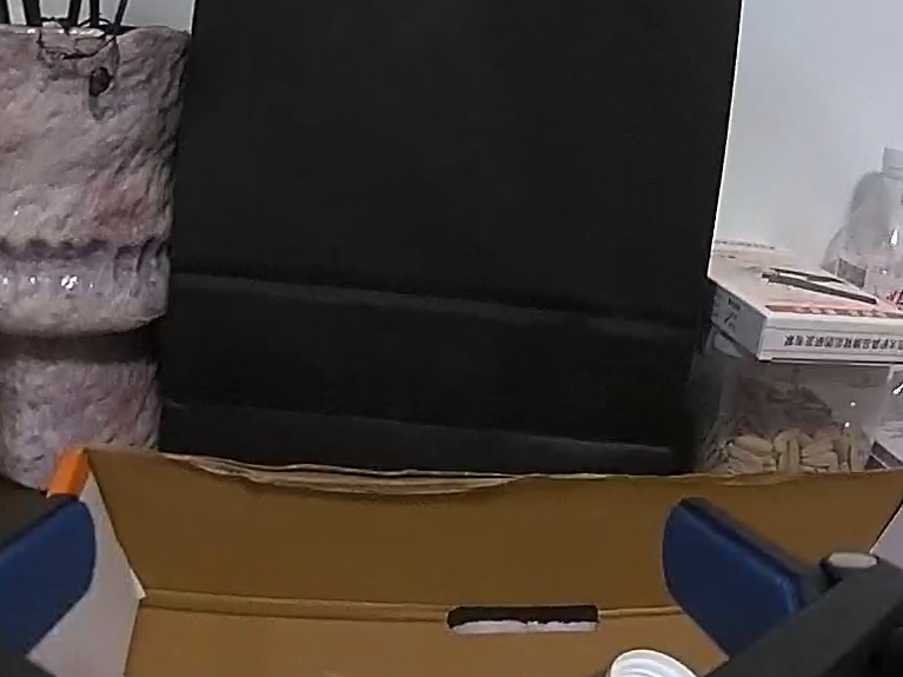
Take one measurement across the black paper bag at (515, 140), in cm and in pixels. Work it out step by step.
Actual size ≈ 24.9 cm
Edge pixels: (184, 107), (722, 161)
Apparent size = √((722 - 184)² + (161 - 107)²) = 541 px
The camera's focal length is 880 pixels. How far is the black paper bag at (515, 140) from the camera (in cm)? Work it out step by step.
Depth = focal length × actual size / apparent size = 880 × 24.9 / 541 = 40.5 cm
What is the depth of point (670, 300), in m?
0.40
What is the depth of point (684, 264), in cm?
39.2
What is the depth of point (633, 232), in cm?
39.1
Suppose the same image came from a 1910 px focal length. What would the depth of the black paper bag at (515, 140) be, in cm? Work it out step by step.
Depth = focal length × actual size / apparent size = 1910 × 24.9 / 541 = 87.9 cm
